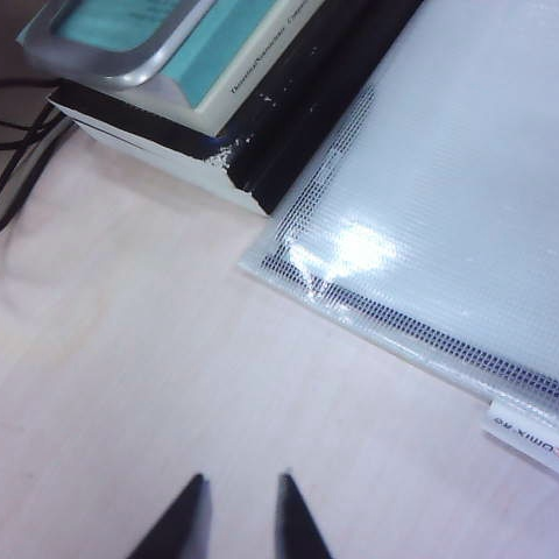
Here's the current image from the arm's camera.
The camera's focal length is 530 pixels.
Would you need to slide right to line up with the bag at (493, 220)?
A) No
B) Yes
B
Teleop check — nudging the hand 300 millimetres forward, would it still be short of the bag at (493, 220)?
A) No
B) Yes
A
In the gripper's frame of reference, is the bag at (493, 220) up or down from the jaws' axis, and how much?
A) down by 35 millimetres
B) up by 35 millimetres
A
